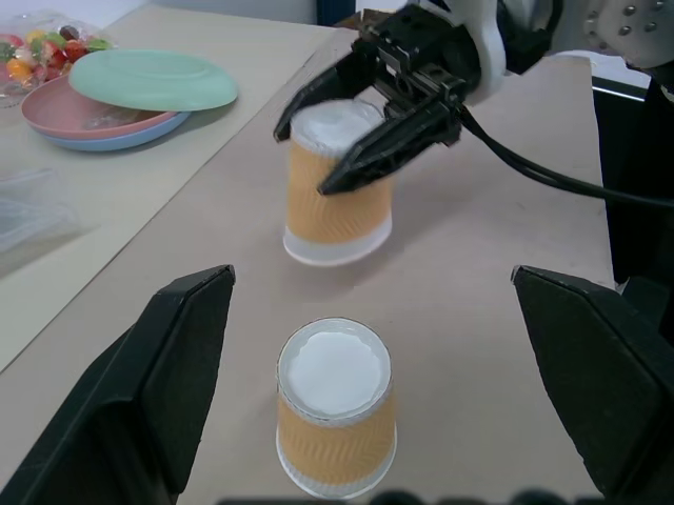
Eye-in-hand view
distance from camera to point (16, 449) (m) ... 0.236
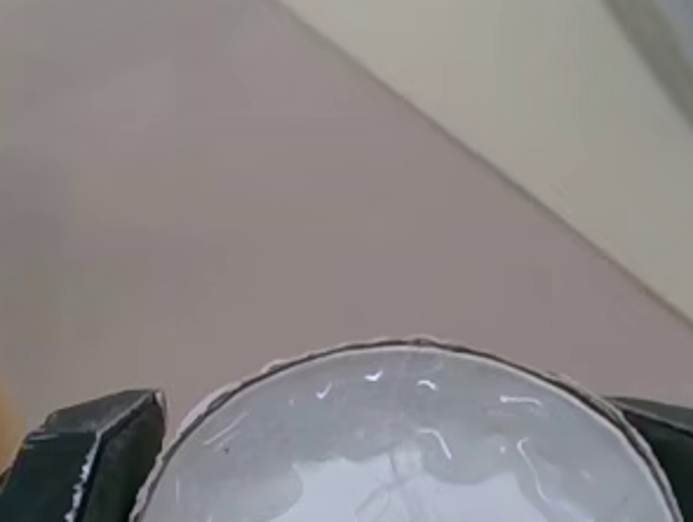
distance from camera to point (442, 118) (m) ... 0.372
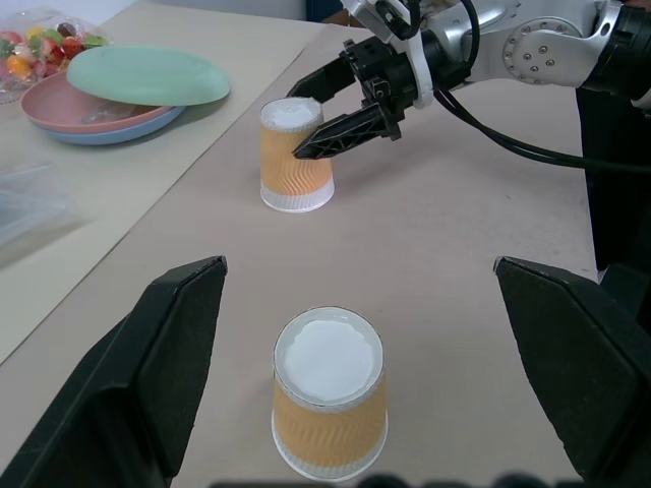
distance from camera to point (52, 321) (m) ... 0.292
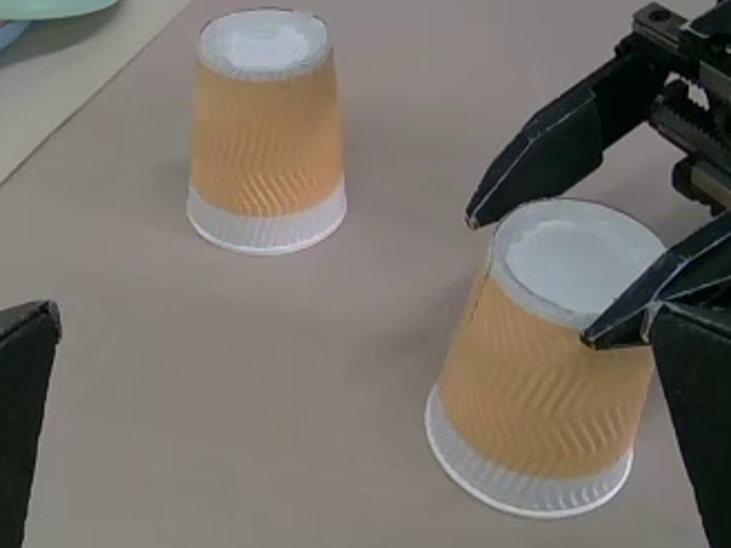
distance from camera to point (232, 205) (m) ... 0.363
